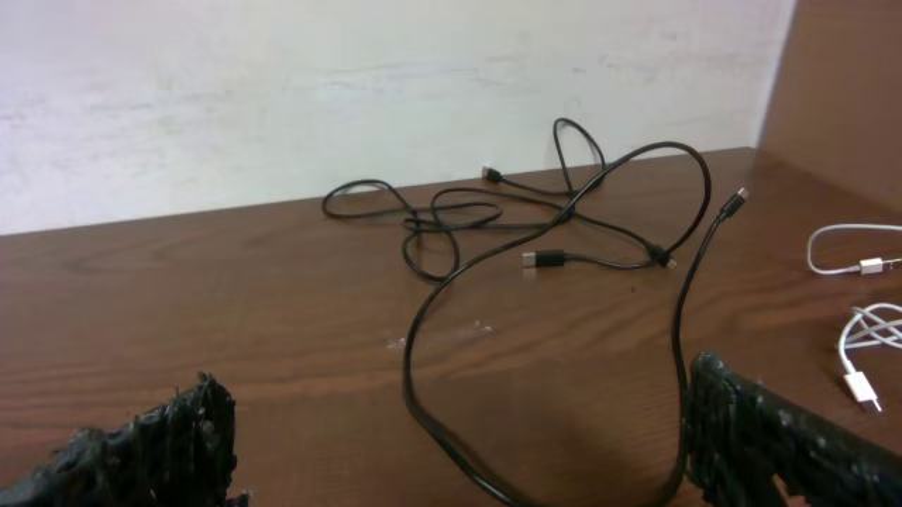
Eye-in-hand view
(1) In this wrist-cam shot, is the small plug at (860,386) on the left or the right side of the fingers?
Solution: Right
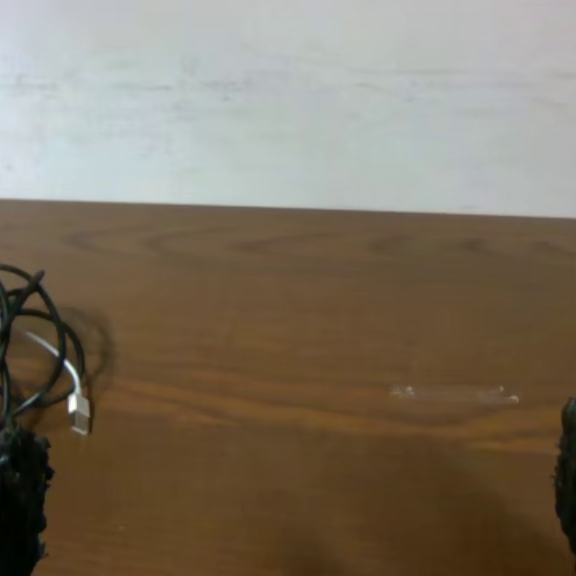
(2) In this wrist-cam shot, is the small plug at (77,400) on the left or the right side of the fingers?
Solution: Left
